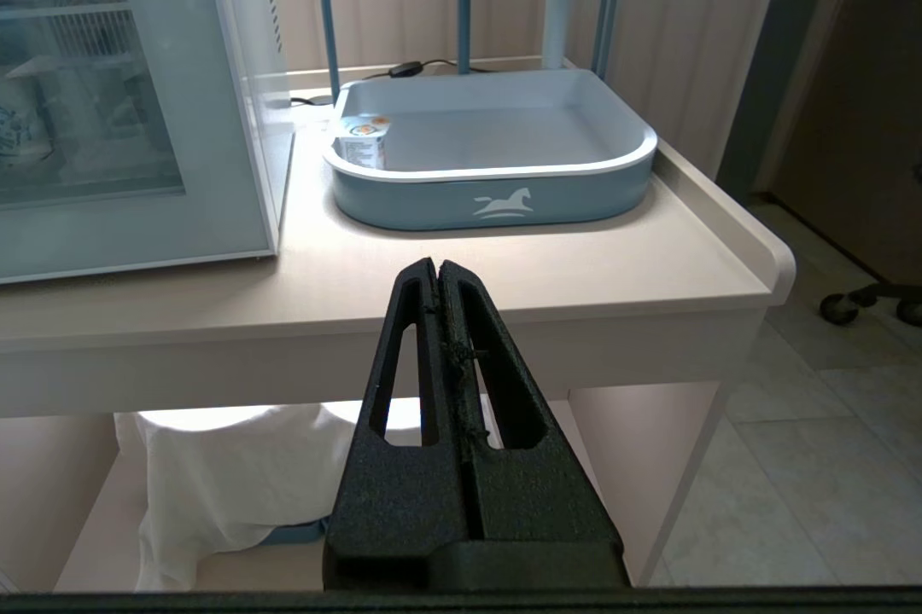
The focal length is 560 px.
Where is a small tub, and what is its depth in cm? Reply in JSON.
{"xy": [520, 147], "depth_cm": 69.5}
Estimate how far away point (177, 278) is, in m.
0.49
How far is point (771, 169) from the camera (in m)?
2.22
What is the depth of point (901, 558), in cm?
114.0
